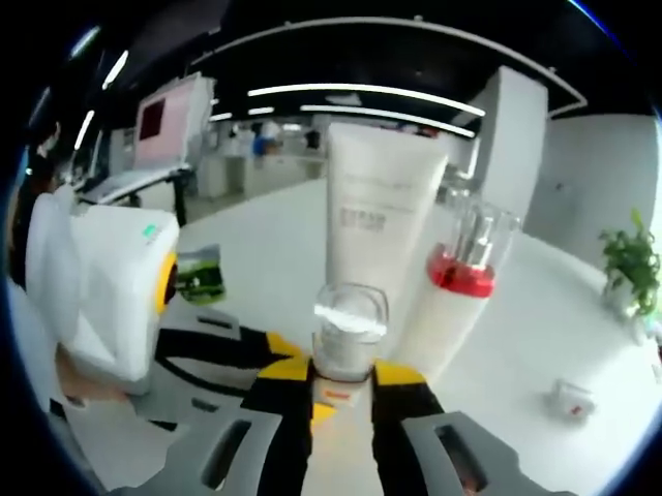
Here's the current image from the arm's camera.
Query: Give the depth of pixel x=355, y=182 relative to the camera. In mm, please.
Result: 101mm.
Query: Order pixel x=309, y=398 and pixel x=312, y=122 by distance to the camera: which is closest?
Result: Pixel x=309, y=398.
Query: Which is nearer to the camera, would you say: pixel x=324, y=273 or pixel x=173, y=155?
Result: Pixel x=324, y=273.
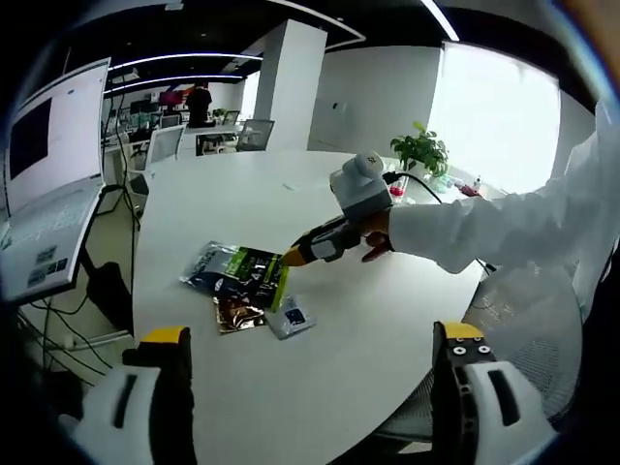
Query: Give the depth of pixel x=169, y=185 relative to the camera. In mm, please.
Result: 549mm.
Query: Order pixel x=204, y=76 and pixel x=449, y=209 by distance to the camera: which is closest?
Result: Pixel x=449, y=209.
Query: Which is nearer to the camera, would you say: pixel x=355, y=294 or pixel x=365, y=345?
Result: Pixel x=365, y=345.
